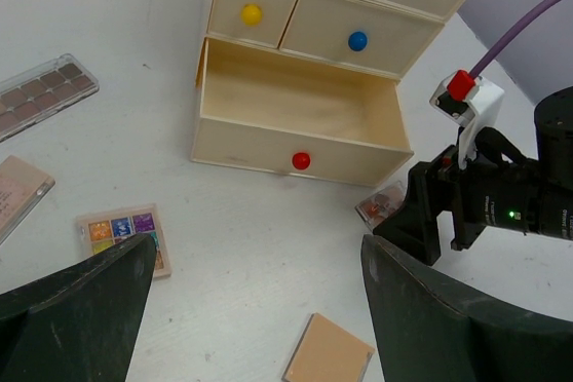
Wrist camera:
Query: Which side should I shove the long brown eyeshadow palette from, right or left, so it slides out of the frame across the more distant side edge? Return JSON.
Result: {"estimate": "left"}
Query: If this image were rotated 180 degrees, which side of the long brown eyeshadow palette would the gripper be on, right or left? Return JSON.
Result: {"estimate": "left"}
